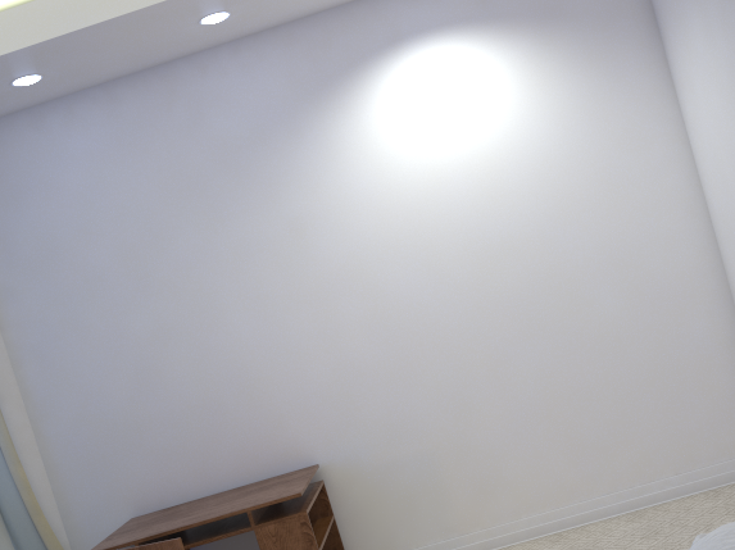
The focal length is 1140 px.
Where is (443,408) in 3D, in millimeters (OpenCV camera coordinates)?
(339, 596, 5056)

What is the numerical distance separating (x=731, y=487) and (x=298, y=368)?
1.97 meters

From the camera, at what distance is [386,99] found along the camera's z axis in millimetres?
5091

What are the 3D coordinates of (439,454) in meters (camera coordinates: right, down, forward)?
(0.32, 0.81, 5.06)

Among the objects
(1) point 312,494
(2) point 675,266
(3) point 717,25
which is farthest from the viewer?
(2) point 675,266

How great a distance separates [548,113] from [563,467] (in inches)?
61.2

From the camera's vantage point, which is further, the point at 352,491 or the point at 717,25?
the point at 352,491

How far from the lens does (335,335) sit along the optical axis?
5085mm

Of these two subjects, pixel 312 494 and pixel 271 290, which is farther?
pixel 271 290

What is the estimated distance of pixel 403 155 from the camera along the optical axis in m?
5.08

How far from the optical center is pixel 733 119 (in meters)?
4.34

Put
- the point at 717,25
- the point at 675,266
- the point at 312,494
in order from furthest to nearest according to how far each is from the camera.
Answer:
the point at 675,266 → the point at 312,494 → the point at 717,25

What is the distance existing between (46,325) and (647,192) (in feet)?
8.98

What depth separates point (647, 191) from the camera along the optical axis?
16.5 feet

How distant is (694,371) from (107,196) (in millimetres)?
2723

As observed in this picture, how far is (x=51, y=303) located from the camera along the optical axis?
203 inches

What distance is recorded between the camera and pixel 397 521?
16.6 ft

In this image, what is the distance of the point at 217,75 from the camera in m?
5.13

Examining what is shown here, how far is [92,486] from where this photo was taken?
202 inches

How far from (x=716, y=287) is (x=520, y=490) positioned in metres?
1.23

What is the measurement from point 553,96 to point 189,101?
1598 mm

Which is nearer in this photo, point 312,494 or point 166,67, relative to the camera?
point 312,494

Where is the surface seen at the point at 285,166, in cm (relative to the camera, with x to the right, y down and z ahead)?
(-36, -48, 511)
